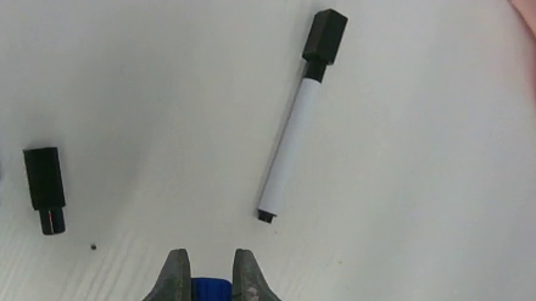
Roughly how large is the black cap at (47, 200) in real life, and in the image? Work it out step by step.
True size ≈ 3.3 cm
Opposite edges: (40, 149), (53, 234)
Size in pixels = sqrt((53 - 40)^2 + (234 - 149)^2) = 86 px
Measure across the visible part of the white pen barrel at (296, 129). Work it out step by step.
True size ≈ 6.8 cm
Opposite edges: (266, 214), (314, 80)
Size in pixels = sqrt((314 - 266)^2 + (214 - 80)^2) = 142 px
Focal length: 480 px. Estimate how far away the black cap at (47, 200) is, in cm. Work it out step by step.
Depth = focal length * true size / size in pixels = 480 * 3.3 / 86 = 18.4 cm
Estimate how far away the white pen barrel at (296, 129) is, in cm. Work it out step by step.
Depth = focal length * true size / size in pixels = 480 * 6.8 / 142 = 23.0 cm
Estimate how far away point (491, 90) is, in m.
0.290
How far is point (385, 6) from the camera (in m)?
0.247
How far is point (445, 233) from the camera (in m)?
0.288
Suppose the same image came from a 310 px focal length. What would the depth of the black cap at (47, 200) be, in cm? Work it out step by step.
Depth = focal length * true size / size in pixels = 310 * 3.3 / 86 = 11.9 cm
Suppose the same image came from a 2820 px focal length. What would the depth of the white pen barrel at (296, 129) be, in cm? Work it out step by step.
Depth = focal length * true size / size in pixels = 2820 * 6.8 / 142 = 135.0 cm
